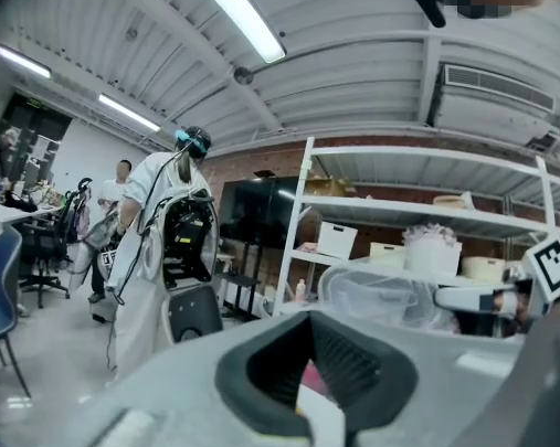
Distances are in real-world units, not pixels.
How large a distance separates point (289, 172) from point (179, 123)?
2.529 meters

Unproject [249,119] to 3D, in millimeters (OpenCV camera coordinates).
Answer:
(-527, -1657, 2470)

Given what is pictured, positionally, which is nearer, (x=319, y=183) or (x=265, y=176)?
(x=319, y=183)

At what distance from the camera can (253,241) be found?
1646 millimetres

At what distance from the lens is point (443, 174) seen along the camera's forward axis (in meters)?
0.957

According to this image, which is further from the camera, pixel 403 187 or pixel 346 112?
pixel 346 112

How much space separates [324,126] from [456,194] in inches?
64.96

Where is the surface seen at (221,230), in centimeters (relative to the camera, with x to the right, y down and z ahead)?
(-69.0, 7.5, 194.9)

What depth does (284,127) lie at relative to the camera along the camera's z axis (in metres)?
2.463

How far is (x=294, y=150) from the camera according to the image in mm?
2177

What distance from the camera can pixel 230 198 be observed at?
1.952 meters

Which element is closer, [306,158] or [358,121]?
[306,158]

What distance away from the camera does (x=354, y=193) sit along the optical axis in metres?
1.313

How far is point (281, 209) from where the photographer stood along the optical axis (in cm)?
151.0

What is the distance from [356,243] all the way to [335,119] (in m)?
1.719

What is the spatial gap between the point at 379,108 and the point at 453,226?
1.605 metres

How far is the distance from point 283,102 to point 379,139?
1.322 meters

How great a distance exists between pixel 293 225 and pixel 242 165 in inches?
72.51

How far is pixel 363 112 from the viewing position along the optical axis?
5.680 ft

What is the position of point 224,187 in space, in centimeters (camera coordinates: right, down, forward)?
(-69.1, -45.4, 205.7)

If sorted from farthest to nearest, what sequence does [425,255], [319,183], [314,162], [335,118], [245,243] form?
[335,118]
[245,243]
[314,162]
[319,183]
[425,255]

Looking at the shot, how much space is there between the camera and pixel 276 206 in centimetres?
154.3

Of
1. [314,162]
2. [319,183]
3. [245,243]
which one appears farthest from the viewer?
[245,243]
